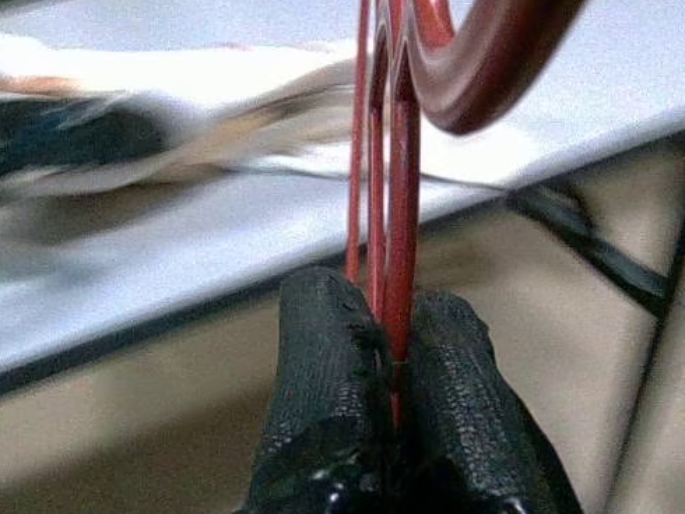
### Could you estimate how far point column 434, row 11 is from the camera (cm)?
6.8

### Find the depth of point column 113, row 298. Measure in cm.
23.2

### What is the Euclidean distance between point column 406, row 344 and point column 113, row 298 (cm)?
18.7

### Which is nearer to the camera, would you say: point column 320, row 63 or point column 53, row 9?
point column 320, row 63

### Distance, point column 434, row 11 to point column 457, row 321 (cm)?
4.0

